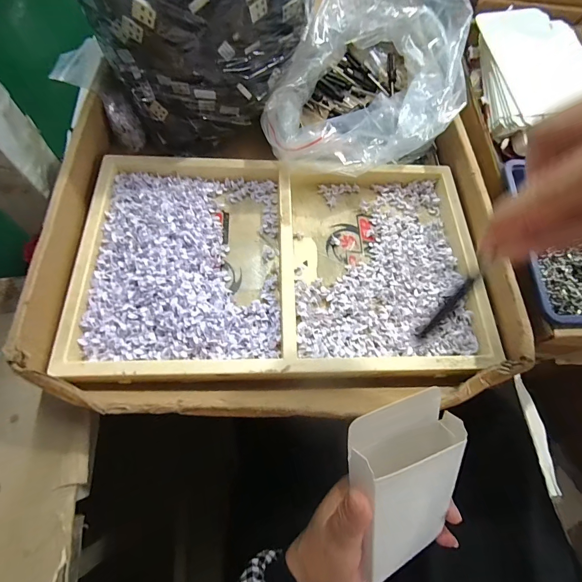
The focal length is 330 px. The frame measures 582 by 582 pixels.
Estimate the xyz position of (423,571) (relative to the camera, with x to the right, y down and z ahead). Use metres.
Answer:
(0.125, 0.265, 0.308)

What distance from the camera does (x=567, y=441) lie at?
0.737 metres

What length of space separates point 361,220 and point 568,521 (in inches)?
33.26

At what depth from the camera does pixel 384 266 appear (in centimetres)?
28.5

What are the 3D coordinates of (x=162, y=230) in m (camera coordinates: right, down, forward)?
(-0.105, -0.050, 0.266)

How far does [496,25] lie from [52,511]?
58.9 cm

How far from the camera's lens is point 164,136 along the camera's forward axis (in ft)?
1.008

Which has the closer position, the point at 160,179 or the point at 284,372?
the point at 284,372

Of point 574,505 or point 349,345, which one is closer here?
point 349,345

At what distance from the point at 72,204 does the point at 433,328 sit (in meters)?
0.303

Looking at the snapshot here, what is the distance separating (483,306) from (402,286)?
0.064 m

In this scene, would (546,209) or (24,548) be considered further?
(24,548)

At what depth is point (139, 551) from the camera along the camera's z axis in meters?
0.683

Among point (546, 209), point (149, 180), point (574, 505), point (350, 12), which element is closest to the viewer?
point (546, 209)

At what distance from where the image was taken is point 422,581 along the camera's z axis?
30.2 cm

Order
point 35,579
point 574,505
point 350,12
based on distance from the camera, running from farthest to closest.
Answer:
point 574,505 > point 350,12 > point 35,579

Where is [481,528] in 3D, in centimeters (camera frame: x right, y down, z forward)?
(19.6, 24.4, 33.6)

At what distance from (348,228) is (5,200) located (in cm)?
27.1

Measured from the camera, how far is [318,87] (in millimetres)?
382

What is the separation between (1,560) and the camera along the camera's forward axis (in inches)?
7.96

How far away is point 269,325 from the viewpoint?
0.834 ft

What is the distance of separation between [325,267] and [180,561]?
0.814 meters

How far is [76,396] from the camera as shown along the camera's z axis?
7.91 inches
